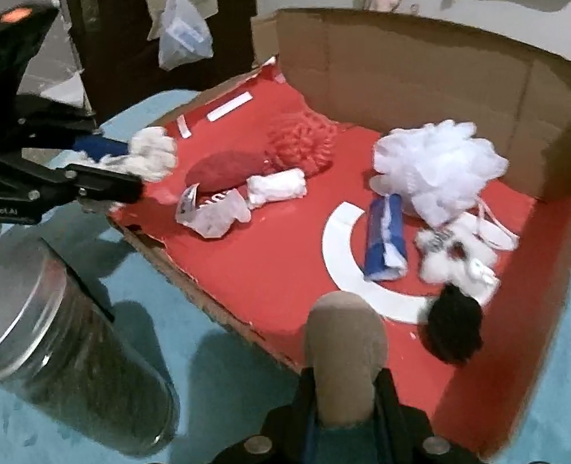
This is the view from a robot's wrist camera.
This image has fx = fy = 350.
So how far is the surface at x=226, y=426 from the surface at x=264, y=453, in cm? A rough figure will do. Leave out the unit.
12
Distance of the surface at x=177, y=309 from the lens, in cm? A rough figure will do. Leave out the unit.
24
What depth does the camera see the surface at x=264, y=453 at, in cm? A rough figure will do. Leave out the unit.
7
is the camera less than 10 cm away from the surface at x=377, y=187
no
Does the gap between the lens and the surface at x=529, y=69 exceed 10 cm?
yes
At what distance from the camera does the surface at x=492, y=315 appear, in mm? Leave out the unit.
189
